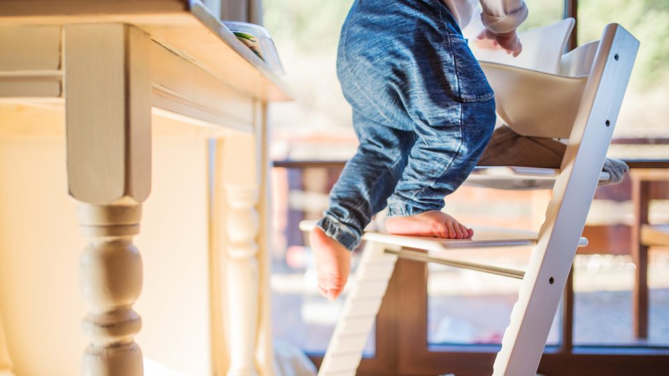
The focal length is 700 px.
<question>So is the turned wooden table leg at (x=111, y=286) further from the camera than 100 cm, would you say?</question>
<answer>No</answer>
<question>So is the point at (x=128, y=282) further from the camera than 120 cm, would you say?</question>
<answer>No</answer>
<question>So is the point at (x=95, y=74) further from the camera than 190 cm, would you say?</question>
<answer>No</answer>
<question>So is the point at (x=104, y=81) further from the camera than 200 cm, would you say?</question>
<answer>No</answer>
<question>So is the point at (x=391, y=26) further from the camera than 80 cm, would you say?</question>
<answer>Yes</answer>
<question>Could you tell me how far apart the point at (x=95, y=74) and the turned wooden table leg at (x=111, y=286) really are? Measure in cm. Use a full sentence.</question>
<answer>A string stretched from the point at (x=95, y=74) to the turned wooden table leg at (x=111, y=286) would measure 24.1 cm.</answer>
